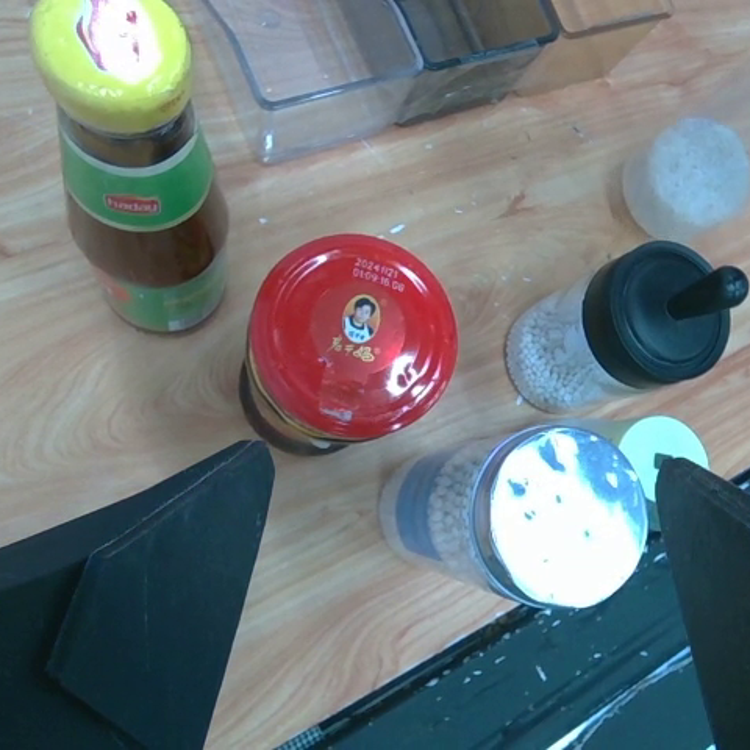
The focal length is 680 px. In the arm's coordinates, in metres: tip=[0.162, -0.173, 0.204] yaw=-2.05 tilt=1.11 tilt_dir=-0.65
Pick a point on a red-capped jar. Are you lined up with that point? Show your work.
Red-capped jar: at (352, 319)
Spot straight below the gripper: (329, 495)
Error right in the image ~ -0.016 m, ignoring height (the point only appears right of the landing spot because of the viewpoint)
Error up in the image ~ 0.049 m
Image right, in the arm's axes = (cos(yaw), sin(yaw)) = (cos(-2.05), sin(-2.05)) = (-0.461, -0.887)
Image up, in the arm's axes = (-sin(yaw), cos(yaw)) = (0.887, -0.461)
Move = error right * image right + error up * image up = -0.016 * (-0.461, -0.887) + 0.049 * (0.887, -0.461) = (0.051, -0.008) m
Goal = tip + move = (0.162, -0.173) + (0.051, -0.008) = (0.213, -0.181) m
Distance to move = sqrt(0.051**2 + (-0.008)**2) = 0.052 m
Lined up (within 0.02 m)? 0.052 >= 0.02, so no
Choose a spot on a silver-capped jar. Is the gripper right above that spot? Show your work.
Silver-capped jar: at (513, 511)
Spot straight below the gripper: (329, 495)
Error right in the image ~ 0.034 m
Error up in the image ~ -0.009 m
Image right, in the arm's axes = (cos(yaw), sin(yaw)) = (cos(-2.05), sin(-2.05)) = (-0.461, -0.887)
Image up, in the arm's axes = (-sin(yaw), cos(yaw)) = (0.887, -0.461)
Move = error right * image right + error up * image up = 0.034 * (-0.461, -0.887) + (-0.009) * (0.887, -0.461) = (-0.024, -0.026) m
Goal = tip + move = (0.162, -0.173) + (-0.024, -0.026) = (0.138, -0.199) m
Distance to move = sqrt((-0.024)**2 + (-0.026)**2) = 0.035 m
Lined up (within 0.02 m)? 0.035 >= 0.02, so no
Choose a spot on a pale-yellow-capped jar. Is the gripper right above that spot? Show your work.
Pale-yellow-capped jar: at (113, 55)
Spot straight below the gripper: (329, 495)
Error right in the image ~ -0.080 m
Error up in the image ~ 0.086 m
Image right, in the arm's axes = (cos(yaw), sin(yaw)) = (cos(-2.05), sin(-2.05)) = (-0.461, -0.887)
Image up, in the arm's axes = (-sin(yaw), cos(yaw)) = (0.887, -0.461)
Move = error right * image right + error up * image up = -0.080 * (-0.461, -0.887) + 0.086 * (0.887, -0.461) = (0.113, 0.031) m
Goal = tip + move = (0.162, -0.173) + (0.113, 0.031) = (0.275, -0.142) m
Distance to move = sqrt(0.113**2 + 0.031**2) = 0.117 m
Lined up (within 0.02 m)? 0.117 >= 0.02, so no
